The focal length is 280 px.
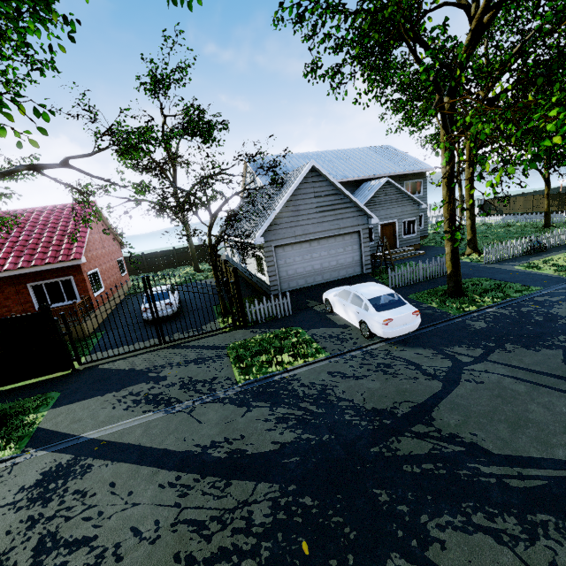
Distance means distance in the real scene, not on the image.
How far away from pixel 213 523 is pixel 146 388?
17.1ft

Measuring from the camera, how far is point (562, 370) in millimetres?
6844

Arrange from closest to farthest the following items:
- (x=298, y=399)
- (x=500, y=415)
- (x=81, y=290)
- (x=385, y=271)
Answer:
(x=500, y=415) < (x=298, y=399) < (x=81, y=290) < (x=385, y=271)

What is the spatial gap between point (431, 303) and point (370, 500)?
9.25 metres

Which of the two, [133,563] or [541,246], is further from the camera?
[541,246]

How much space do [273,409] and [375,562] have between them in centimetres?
361

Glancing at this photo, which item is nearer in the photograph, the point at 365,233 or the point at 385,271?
the point at 365,233

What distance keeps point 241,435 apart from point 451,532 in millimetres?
4054

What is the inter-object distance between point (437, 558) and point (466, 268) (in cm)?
1563

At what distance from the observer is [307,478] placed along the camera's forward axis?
508 cm

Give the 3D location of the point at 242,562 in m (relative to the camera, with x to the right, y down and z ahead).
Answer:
(-0.57, 3.94, 3.99)

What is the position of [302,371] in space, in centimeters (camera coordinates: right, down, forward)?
(57, 268, 854)

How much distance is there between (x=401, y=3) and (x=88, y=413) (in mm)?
12352

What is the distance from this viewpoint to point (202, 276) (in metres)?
25.5

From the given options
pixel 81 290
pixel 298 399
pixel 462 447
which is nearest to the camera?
pixel 462 447

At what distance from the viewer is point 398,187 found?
835 inches

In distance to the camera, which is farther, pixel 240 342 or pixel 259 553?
pixel 240 342

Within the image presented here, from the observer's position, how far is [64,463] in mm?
6305

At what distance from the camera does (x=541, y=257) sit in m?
16.0

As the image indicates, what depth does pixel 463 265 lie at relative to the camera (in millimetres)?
16641

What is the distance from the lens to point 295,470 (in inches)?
208

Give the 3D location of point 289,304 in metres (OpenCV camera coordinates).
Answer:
(0.30, 0.99, 12.90)

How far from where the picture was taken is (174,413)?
295 inches
